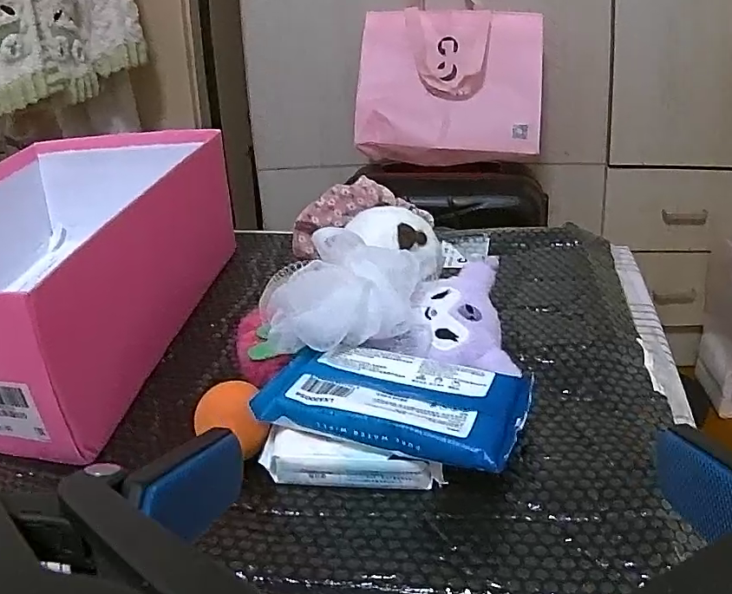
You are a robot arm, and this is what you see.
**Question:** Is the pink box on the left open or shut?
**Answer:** The pink box is open, with its white inside showing.

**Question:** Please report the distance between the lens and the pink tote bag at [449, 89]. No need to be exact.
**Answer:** 1.04 m

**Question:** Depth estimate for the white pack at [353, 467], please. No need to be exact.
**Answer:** 0.30 m

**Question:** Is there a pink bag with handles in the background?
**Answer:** Yes, a pink bag with handles is in the background.

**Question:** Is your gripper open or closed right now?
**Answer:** Your gripper is open, with its two blue-padded fingers spread wide apart.

